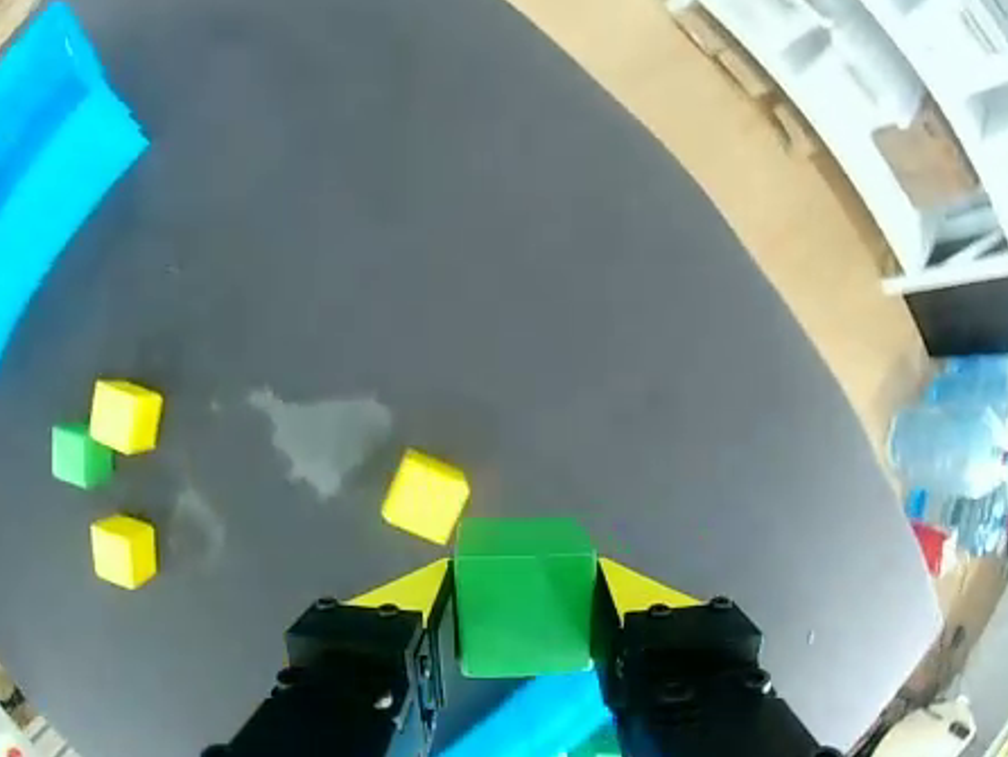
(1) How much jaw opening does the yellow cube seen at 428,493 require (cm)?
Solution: I'd put it at 3.3 cm.
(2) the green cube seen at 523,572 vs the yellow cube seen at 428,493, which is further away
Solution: The yellow cube is the farther one.
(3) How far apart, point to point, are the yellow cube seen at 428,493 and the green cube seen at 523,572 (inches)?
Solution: About 4.5 in apart.
